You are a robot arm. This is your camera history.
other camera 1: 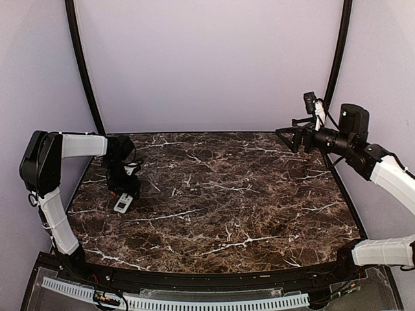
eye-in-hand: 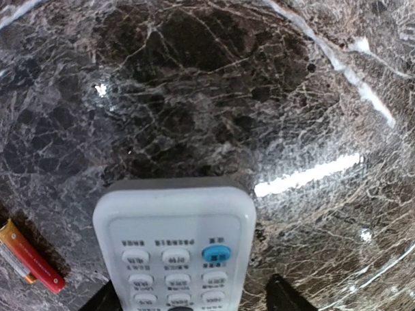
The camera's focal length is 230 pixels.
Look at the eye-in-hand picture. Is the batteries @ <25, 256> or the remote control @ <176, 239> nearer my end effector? The remote control
